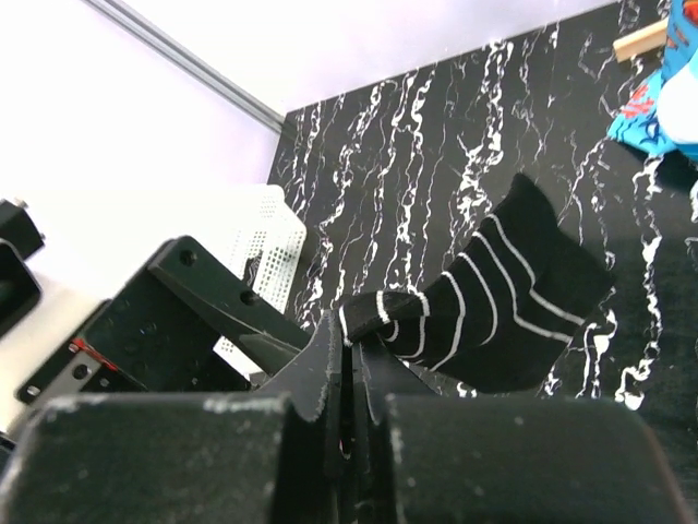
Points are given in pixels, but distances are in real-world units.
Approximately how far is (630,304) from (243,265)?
27.18 inches

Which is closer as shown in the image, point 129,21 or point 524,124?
point 524,124

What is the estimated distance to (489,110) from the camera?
24.65 inches

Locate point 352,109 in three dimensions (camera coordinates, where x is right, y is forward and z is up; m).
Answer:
(-0.001, 0.836, 0.308)

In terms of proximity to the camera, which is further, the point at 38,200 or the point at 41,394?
the point at 38,200

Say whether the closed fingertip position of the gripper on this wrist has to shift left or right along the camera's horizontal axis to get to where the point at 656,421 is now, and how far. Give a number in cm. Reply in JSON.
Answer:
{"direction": "right", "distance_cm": 2.5}

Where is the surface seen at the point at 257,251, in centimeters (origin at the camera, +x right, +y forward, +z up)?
(-19.7, 88.1, 3.1)

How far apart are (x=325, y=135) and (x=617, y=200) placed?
55.9cm

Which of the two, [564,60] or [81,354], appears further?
[564,60]

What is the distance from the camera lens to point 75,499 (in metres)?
0.029

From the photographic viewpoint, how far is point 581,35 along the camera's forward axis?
0.567 meters

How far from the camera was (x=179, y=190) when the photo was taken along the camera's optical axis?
0.852 m

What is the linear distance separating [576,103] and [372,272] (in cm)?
36.2

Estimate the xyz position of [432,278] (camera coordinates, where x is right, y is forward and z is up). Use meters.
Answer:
(0.111, 0.602, -0.017)

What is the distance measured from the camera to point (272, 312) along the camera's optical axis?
19.5 cm

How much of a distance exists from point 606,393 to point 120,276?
0.775 meters

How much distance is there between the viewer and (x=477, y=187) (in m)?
0.600

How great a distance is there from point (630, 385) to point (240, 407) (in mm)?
483

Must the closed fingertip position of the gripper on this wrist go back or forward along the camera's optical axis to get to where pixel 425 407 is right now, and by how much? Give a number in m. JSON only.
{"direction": "back", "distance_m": 0.111}

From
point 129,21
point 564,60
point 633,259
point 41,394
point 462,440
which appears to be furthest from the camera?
point 129,21

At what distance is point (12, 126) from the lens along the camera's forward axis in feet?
2.122

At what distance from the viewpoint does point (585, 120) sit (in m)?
0.529

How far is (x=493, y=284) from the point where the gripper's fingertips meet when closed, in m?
0.050

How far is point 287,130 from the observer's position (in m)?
0.964

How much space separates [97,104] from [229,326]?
2.417 ft

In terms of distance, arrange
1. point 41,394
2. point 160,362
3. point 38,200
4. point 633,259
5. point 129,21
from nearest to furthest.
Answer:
point 41,394 → point 160,362 → point 633,259 → point 38,200 → point 129,21

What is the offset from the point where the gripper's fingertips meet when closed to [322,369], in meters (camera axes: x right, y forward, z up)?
(-0.005, -0.055, -0.003)
